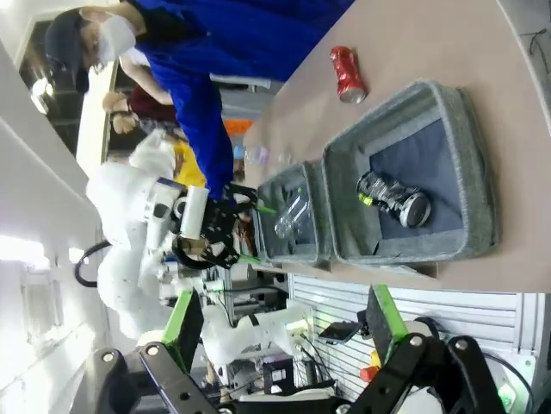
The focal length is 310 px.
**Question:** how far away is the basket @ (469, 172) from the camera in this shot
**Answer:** The estimated depth of the basket @ (469, 172) from the camera is 31.1 centimetres.

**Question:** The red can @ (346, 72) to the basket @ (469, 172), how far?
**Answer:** Straight-line distance, the red can @ (346, 72) to the basket @ (469, 172): 35.5 centimetres.

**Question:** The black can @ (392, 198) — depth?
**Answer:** The black can @ (392, 198) lies at roughly 45.7 centimetres from the camera.

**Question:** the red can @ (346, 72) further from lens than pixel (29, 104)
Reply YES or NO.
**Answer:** NO

